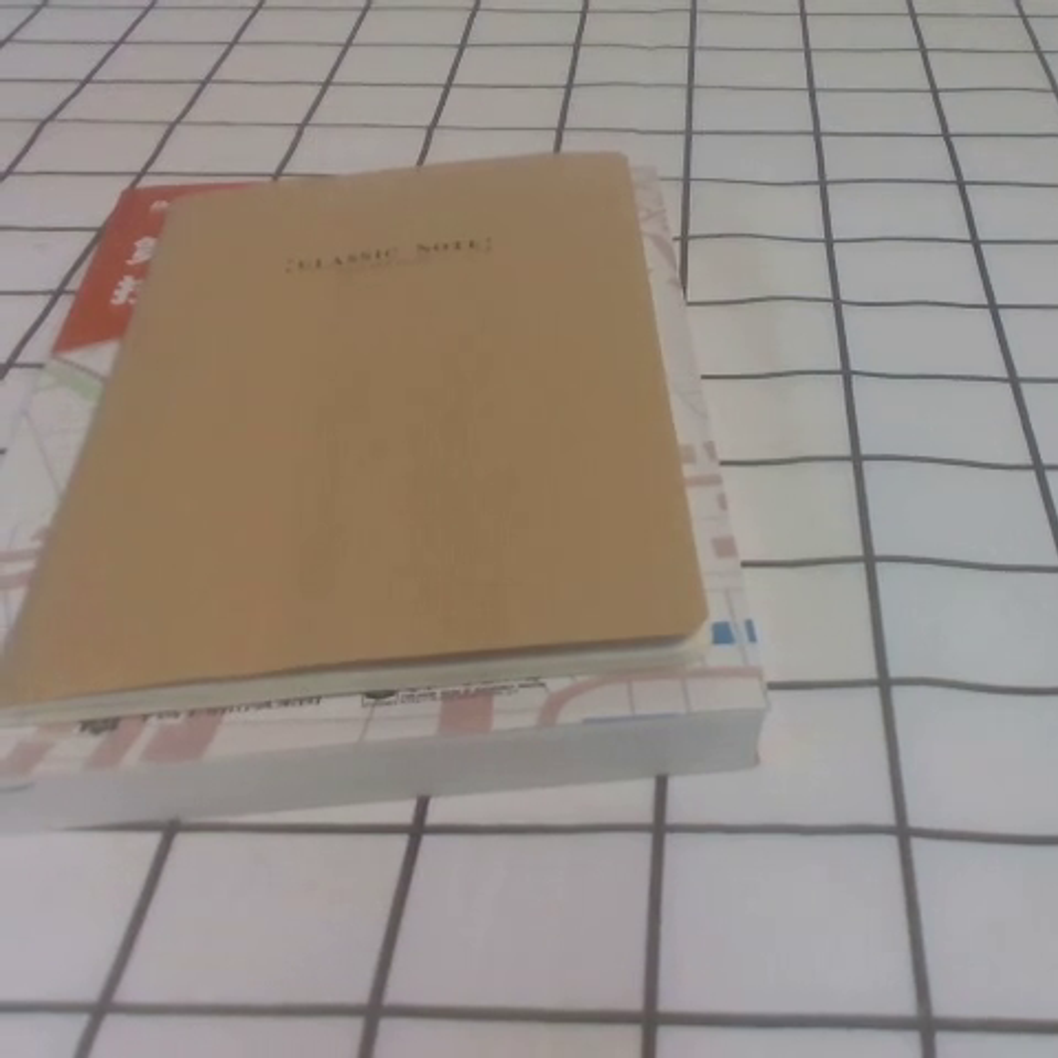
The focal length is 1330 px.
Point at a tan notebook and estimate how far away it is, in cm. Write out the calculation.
Position in the image: (375, 422)
Edge pixels: (80, 457), (666, 404)
Size in pixels = sqrt((666 - 80)**2 + (457 - 404)**2) = 588 px
Real size ~ 13.9 cm
Distance from the camera = focal length * real size / size in pixels = 1330 * 13.9 / 588 = 31.4 cm
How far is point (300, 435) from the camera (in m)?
0.32
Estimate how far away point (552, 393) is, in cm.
32.6
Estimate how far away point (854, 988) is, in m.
0.24
